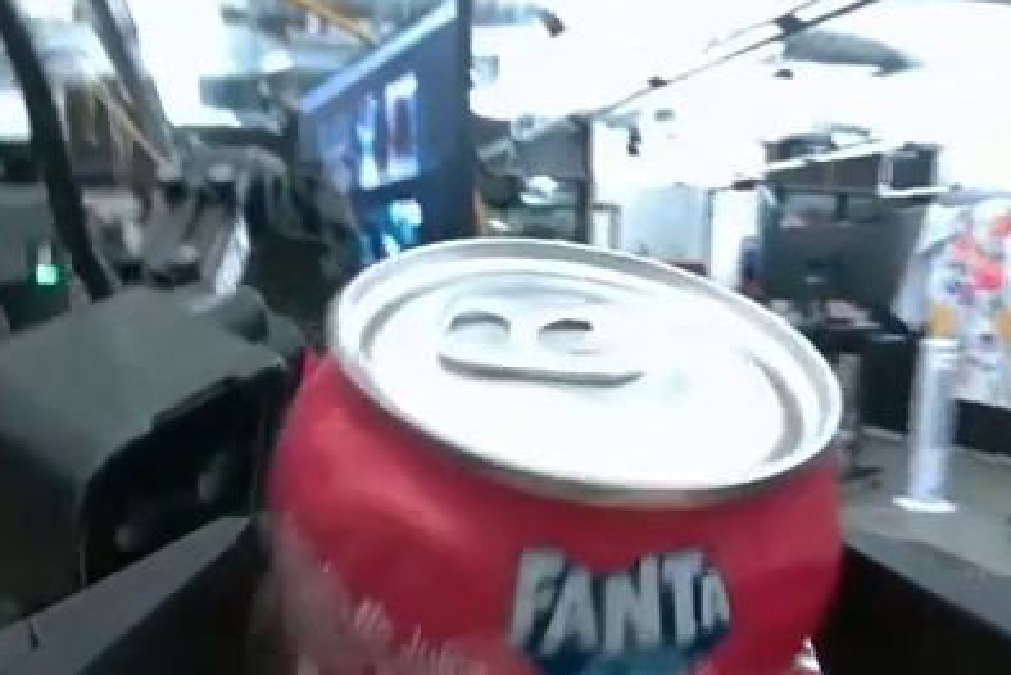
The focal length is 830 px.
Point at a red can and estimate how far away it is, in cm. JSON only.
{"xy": [555, 486], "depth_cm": 7.3}
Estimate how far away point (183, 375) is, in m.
0.139
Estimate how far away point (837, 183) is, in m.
4.276
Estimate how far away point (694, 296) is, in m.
0.100
